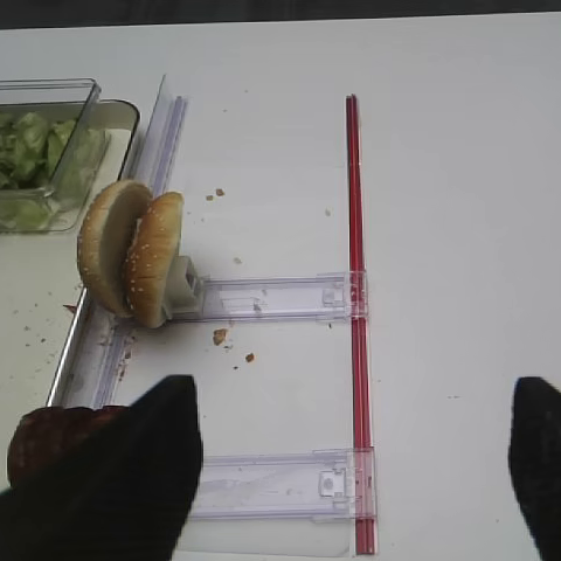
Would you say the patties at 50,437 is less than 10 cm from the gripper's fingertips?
No.
